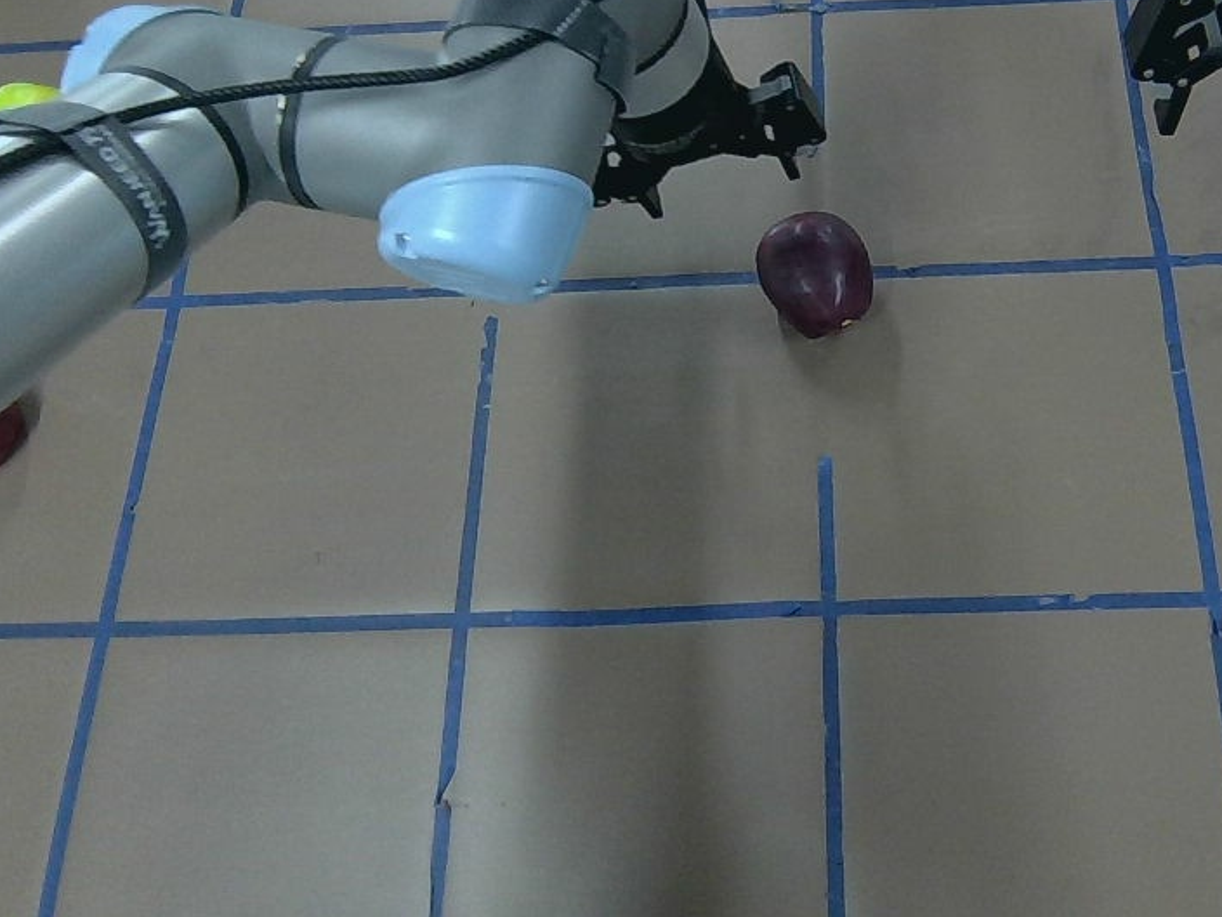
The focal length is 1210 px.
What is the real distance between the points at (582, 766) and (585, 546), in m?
0.137
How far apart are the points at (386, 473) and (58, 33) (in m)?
0.509
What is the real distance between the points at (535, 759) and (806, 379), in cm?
30.1
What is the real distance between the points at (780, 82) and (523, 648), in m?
0.401
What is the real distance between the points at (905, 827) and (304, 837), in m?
0.368
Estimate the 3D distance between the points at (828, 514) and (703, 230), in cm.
23.6
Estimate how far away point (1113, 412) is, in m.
0.831
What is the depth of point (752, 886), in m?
0.720
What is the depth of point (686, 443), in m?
0.836
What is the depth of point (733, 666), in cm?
77.3
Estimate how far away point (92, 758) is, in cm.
77.2
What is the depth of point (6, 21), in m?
1.030
